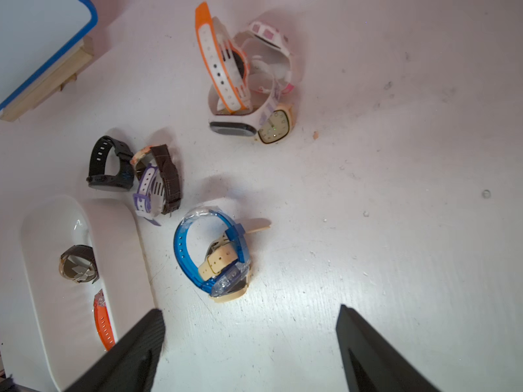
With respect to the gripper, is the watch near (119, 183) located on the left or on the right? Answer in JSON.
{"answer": "left"}
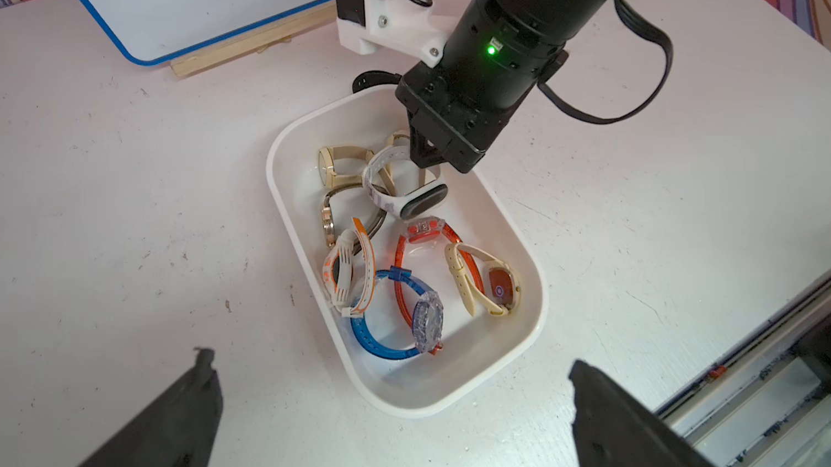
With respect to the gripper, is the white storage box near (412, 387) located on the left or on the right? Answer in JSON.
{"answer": "right"}
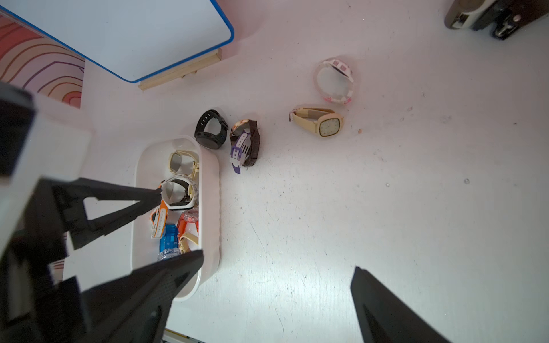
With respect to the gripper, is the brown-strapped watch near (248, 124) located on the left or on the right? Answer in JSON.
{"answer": "left"}
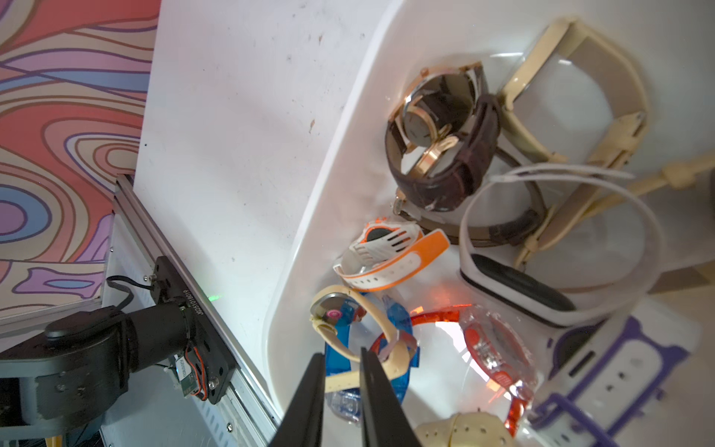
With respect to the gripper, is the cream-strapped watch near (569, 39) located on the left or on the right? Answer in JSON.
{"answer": "right"}
